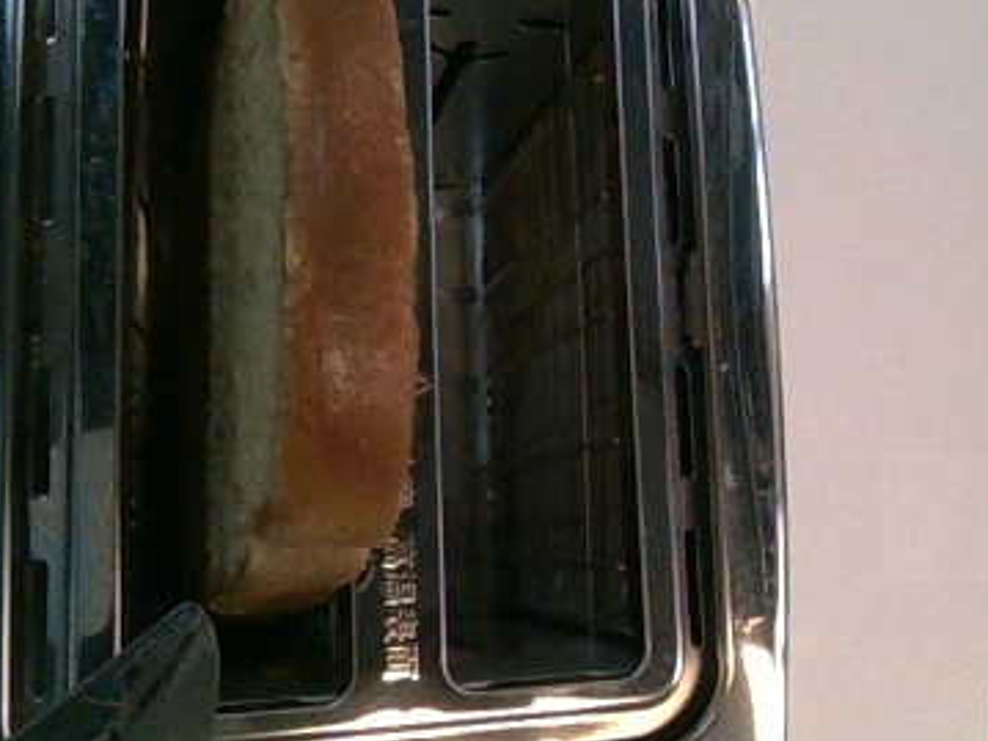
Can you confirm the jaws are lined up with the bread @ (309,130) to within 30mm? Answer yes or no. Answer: No
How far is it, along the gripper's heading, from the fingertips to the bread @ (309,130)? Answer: 2.8in
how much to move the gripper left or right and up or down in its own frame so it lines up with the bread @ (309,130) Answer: 1.7in to the left, 1.1in up
